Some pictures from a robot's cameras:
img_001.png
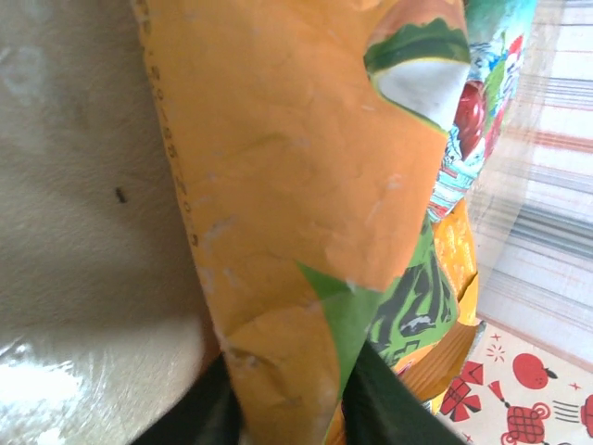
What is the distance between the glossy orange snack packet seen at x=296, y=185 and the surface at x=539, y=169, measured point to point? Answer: It's about 30.3 inches.
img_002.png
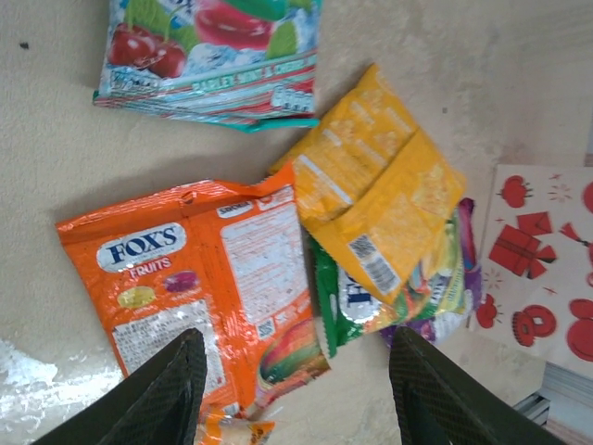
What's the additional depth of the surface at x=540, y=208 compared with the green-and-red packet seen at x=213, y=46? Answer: The surface at x=540, y=208 is farther by 8.5 inches.
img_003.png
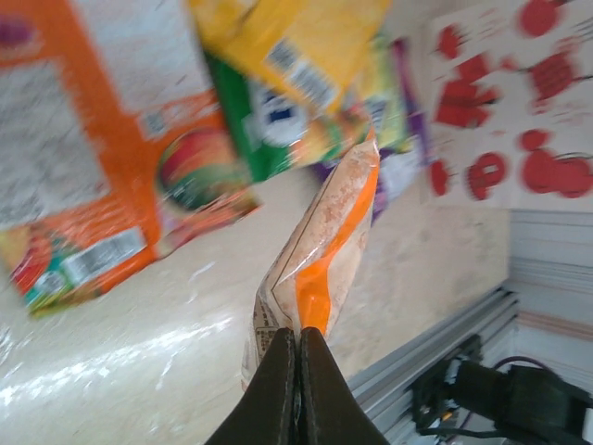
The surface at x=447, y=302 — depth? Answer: It's 19.5 inches away.
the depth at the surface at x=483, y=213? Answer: Around 22.0 inches.
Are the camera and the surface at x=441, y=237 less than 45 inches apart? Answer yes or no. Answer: Yes.
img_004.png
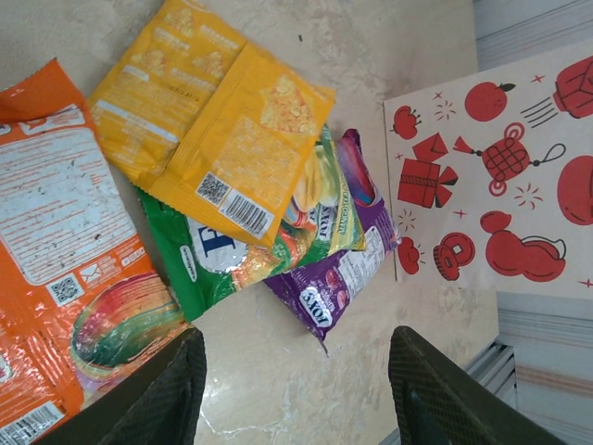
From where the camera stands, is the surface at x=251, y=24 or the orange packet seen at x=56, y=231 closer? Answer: The orange packet seen at x=56, y=231, it seems.
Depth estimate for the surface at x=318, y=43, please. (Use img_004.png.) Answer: Looks like 13.4 inches.
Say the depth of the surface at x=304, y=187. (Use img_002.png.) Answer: The depth is 9.5 inches.
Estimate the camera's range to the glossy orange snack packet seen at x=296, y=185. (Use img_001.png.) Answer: I'd say 2.4 inches.
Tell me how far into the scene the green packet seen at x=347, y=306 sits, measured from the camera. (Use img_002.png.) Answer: It's 10.9 inches away.
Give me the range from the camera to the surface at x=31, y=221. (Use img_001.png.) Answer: Roughly 2.7 inches from the viewpoint.
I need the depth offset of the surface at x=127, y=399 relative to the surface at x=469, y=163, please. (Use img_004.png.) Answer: About -11.2 inches.
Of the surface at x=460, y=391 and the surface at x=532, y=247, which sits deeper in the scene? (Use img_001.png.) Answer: The surface at x=532, y=247 sits farther back.
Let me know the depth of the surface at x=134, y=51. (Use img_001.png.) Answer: Estimated at 2.9 inches.
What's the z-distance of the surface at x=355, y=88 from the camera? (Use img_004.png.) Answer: Around 14.8 inches.
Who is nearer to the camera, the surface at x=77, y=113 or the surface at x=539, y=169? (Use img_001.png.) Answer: That would be the surface at x=77, y=113.
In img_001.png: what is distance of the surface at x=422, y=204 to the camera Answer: It's 2.8 inches away.
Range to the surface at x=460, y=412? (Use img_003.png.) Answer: The camera is 20.7 inches from the surface at x=460, y=412.
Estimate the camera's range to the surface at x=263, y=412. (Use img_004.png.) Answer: Roughly 11.0 inches.
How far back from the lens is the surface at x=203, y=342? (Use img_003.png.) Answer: About 9.5 inches.
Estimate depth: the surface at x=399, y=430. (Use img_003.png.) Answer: I'd estimate 16.8 inches.
